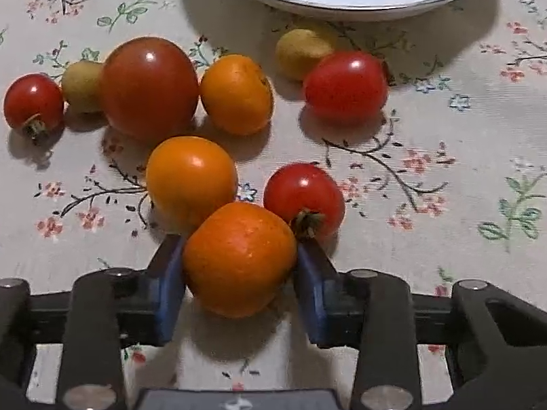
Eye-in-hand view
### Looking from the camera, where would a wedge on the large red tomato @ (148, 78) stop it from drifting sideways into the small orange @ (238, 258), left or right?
right

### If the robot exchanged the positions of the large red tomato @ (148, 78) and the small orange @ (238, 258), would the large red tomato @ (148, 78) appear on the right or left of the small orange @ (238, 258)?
right

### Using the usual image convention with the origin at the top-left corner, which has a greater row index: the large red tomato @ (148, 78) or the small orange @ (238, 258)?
the small orange

